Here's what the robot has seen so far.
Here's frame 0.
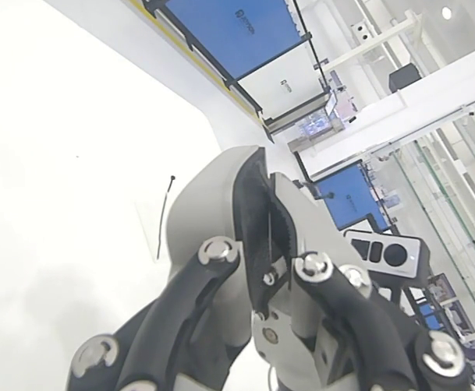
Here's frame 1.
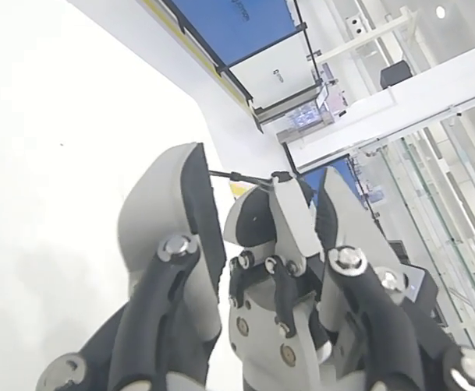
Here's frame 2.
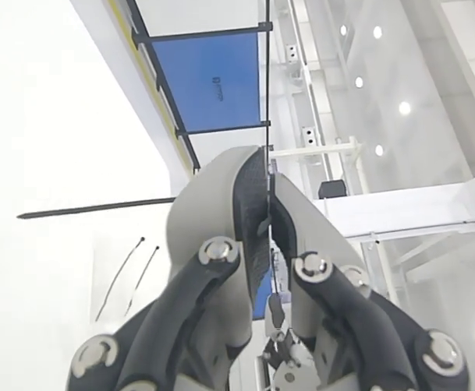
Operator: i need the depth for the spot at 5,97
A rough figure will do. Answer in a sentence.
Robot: Measured from the camera, the spot at 5,97 is 29 cm away.
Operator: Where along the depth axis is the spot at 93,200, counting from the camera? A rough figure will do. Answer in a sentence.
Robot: Relative to the camera, the spot at 93,200 sits at a depth of 46 cm.
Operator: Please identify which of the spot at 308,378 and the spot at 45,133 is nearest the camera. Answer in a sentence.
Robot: Between the spot at 308,378 and the spot at 45,133, the lens is nearest to the spot at 45,133.
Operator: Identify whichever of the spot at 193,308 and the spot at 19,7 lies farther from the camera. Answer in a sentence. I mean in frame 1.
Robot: When the spot at 193,308 and the spot at 19,7 are compared by camera distance, the farther is the spot at 19,7.
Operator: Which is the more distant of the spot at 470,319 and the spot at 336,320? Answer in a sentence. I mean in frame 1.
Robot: Checking the spot at 470,319 against the spot at 336,320, the farther from the camera turns out to be the spot at 470,319.
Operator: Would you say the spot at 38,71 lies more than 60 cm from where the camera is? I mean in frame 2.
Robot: no
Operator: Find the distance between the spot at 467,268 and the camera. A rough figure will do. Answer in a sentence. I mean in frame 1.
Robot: The distance between the lens and the spot at 467,268 is 624 cm.
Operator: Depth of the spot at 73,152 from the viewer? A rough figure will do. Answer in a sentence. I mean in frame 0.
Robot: Along the camera's viewing axis, the spot at 73,152 is 38 cm out.
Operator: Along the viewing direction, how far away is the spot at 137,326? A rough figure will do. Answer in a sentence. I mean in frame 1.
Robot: Looking through the camera, the spot at 137,326 is about 9 cm away.
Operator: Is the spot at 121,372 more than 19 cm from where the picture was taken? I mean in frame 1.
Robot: no
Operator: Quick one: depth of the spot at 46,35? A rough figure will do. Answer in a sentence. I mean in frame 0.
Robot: The spot at 46,35 lies at roughly 41 cm from the camera.
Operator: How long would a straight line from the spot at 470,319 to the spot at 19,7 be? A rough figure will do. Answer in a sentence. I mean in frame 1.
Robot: Measured point to point, the spot at 470,319 and the spot at 19,7 are 752 cm apart.
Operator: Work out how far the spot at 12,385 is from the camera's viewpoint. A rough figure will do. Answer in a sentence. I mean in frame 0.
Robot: The spot at 12,385 sits 24 cm from the camera.
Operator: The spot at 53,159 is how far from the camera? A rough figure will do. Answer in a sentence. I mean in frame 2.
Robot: Seen from the camera, the spot at 53,159 lies at a depth of 37 cm.
